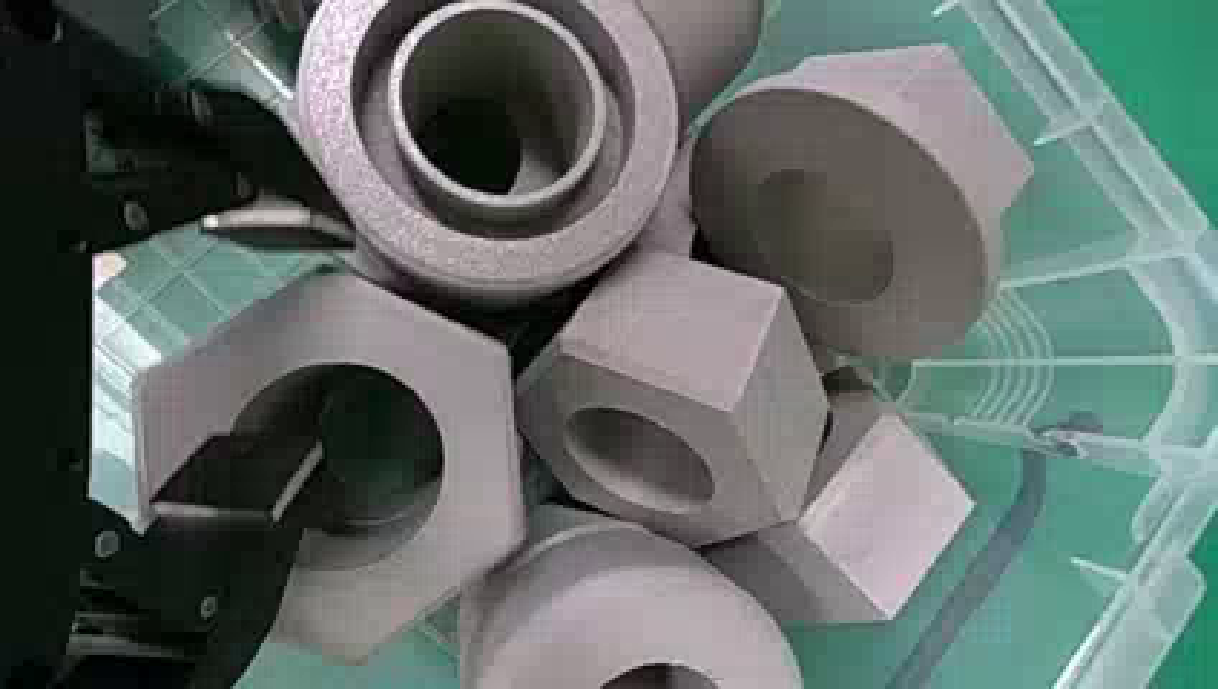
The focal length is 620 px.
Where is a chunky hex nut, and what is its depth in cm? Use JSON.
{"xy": [673, 406], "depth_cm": 16.4}
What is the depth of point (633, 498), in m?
0.208
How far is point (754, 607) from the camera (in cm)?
17.6
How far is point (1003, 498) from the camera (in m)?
0.212
